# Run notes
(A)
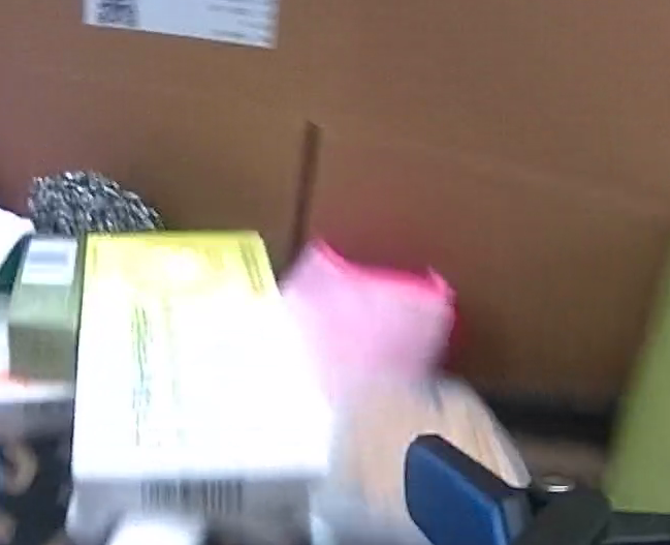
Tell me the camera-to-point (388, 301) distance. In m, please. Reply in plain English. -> Roughly 0.277 m from the viewpoint.
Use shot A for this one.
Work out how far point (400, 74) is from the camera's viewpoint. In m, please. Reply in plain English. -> Its depth is about 0.272 m.
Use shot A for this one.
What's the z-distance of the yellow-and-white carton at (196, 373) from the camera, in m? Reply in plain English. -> Depth: 0.219 m.
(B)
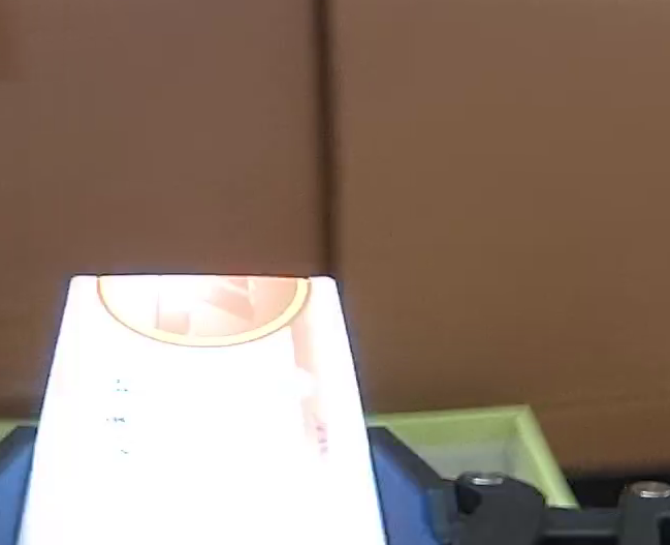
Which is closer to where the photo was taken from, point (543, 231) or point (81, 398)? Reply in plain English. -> Point (81, 398) is the nearer one.
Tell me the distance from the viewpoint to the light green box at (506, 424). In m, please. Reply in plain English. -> Roughly 0.355 m.
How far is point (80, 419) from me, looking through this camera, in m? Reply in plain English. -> Close to 0.111 m.
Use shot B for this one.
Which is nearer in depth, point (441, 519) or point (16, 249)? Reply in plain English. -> Looks like point (441, 519).
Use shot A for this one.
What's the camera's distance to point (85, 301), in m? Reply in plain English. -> Approximately 0.239 m.
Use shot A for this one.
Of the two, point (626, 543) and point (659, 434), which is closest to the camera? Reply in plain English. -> The closer one is point (626, 543).
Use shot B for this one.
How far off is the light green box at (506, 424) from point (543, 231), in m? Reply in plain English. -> It's about 0.095 m.
